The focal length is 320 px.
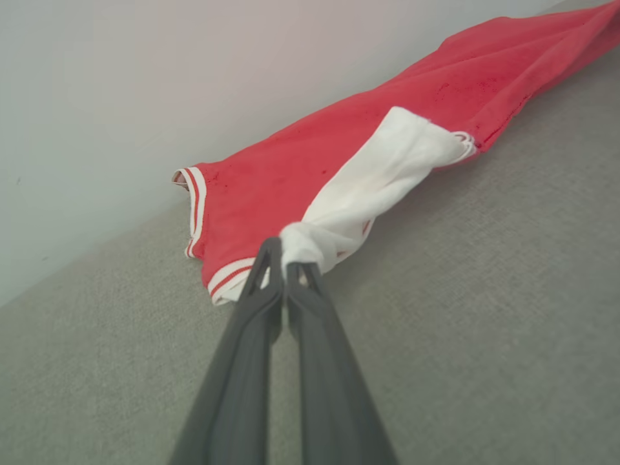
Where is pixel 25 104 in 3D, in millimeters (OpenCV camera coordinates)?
(-316, -142, 323)

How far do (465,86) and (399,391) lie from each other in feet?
0.818

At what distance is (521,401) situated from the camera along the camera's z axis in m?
0.131

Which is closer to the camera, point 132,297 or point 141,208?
point 132,297

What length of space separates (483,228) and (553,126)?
11.5cm

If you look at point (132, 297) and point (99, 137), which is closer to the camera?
point (132, 297)

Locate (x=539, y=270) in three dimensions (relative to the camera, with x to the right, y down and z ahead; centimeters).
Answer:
(11.8, 1.9, 16.4)

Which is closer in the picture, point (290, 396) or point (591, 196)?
point (290, 396)

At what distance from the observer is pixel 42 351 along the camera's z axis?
225 mm

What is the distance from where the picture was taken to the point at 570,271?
0.522 ft

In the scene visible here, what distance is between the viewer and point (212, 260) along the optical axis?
0.219 m

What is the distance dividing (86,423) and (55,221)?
347mm

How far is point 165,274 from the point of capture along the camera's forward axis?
9.51 inches

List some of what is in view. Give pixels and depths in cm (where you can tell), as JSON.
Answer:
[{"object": "pale wall", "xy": [16, 96], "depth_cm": 31.5}, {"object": "bunched white sleeve", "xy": [378, 174]}]

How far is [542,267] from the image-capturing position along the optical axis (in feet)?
0.538

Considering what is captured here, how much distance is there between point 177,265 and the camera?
244 mm

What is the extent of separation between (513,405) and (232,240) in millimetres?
181

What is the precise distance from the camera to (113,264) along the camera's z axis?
275mm
